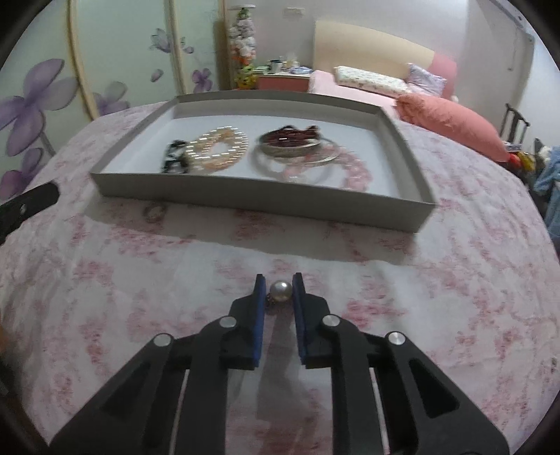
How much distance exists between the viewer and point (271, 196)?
0.147 meters

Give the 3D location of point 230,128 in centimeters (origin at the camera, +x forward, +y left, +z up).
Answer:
(22.9, 5.7, 11.7)

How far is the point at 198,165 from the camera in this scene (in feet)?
0.653

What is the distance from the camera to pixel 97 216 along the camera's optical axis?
0.164 m

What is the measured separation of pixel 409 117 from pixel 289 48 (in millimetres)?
1369

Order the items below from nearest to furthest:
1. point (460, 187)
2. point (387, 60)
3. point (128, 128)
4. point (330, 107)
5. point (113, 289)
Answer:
point (113, 289) → point (460, 187) → point (330, 107) → point (128, 128) → point (387, 60)

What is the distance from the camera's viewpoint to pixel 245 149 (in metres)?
0.214

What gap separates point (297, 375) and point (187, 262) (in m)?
0.102

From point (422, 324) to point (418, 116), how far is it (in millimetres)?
1179

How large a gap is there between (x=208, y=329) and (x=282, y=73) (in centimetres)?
200.4

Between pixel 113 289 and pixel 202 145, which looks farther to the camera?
pixel 202 145

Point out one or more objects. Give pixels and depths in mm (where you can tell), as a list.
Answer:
- pearl bracelet (219, 149)
- dark red bracelet (292, 135)
- pink bead bracelet (354, 173)
- pearl earring (281, 291): 121 mm
- grey tray (245, 201): 157 mm
- black bracelet (175, 159)

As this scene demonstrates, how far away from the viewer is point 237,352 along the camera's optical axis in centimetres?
6.5

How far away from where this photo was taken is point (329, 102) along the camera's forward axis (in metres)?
0.264

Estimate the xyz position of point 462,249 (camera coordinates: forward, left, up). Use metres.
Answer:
(0.145, -0.169, -0.019)

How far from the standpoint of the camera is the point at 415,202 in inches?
5.04

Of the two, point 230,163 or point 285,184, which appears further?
point 230,163

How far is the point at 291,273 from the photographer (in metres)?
0.135
